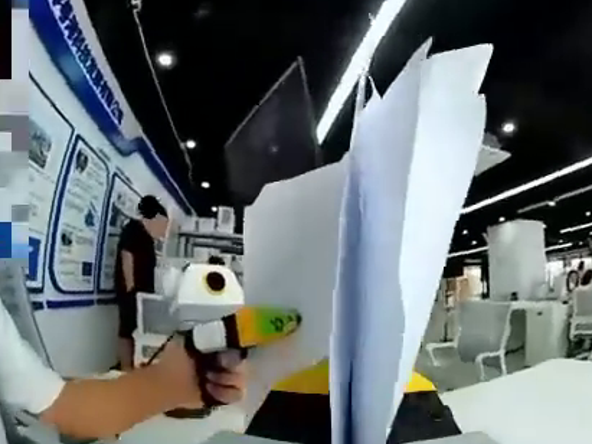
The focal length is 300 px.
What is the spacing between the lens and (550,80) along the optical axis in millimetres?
1892

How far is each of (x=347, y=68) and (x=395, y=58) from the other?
626 millimetres

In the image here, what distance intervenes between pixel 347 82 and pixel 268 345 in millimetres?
2341

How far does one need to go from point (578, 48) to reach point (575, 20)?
35.8 centimetres

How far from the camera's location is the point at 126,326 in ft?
6.494

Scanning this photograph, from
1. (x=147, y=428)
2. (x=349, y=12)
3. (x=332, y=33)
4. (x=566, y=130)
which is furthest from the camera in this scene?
(x=566, y=130)

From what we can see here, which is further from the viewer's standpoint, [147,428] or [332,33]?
[332,33]

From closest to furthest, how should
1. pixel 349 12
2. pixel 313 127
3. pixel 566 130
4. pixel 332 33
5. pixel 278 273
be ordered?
pixel 278 273 < pixel 313 127 < pixel 349 12 < pixel 332 33 < pixel 566 130

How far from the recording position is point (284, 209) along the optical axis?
0.745 feet

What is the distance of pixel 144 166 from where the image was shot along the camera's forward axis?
10.805 ft

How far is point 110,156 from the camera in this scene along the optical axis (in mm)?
2327

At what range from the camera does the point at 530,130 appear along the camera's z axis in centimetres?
272.1

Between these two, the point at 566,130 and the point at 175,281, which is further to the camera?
the point at 566,130

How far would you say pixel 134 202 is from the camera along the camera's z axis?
3.083 metres

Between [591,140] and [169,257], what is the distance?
6426 millimetres

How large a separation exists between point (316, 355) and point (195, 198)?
5971 mm

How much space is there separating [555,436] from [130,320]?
8.049 feet

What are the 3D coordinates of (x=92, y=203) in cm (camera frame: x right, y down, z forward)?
(-170.8, -14.8, 210.8)

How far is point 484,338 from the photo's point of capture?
1857 millimetres

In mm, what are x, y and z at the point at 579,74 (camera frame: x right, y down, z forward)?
(2569, -1456, 1636)

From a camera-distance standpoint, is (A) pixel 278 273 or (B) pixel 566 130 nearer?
(A) pixel 278 273

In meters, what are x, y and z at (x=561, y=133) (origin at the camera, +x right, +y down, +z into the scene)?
(3.180, -1.139, 2.540)

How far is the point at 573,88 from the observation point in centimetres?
183.2
